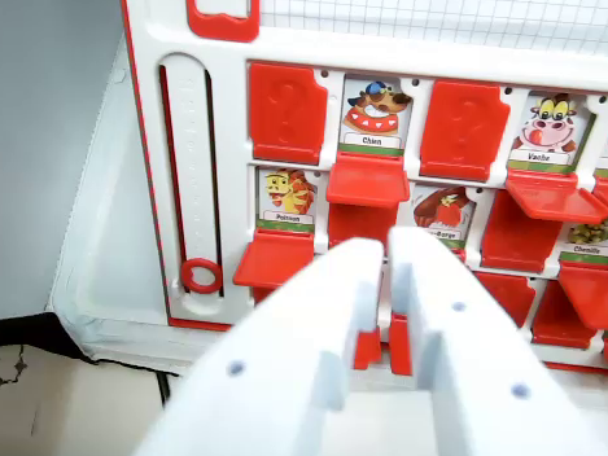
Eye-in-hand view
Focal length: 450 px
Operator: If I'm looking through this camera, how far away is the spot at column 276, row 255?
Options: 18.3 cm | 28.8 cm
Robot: 18.3 cm
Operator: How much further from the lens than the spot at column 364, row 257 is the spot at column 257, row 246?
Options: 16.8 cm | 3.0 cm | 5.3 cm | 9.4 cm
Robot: 9.4 cm
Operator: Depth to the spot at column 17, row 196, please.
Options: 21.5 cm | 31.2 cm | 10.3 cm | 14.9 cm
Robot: 21.5 cm
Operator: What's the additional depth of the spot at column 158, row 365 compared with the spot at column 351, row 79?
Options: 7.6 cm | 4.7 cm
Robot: 7.6 cm
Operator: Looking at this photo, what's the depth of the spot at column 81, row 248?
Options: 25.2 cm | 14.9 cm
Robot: 25.2 cm
